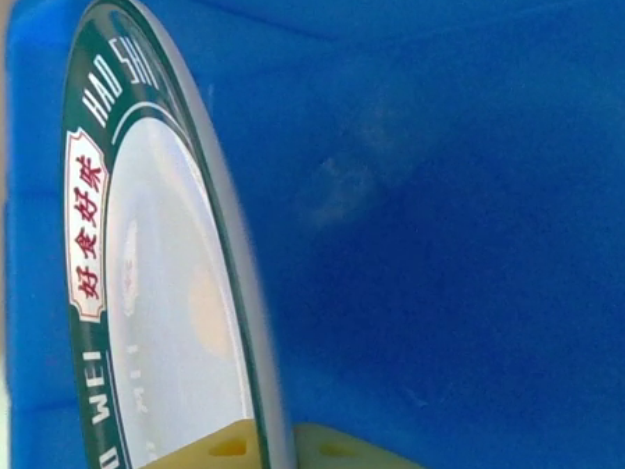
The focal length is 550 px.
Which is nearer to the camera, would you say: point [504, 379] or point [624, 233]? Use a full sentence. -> Point [504, 379] and point [624, 233] differ in depth, and the closer of them is point [624, 233].
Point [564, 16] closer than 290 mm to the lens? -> yes
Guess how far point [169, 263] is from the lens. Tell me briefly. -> The camera's distance to point [169, 263] comes out to 158 mm.
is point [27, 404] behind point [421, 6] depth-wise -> yes
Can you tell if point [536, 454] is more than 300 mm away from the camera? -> no
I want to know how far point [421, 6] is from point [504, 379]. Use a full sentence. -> In the real scene, point [421, 6] and point [504, 379] are separated by 107 mm, point to point.
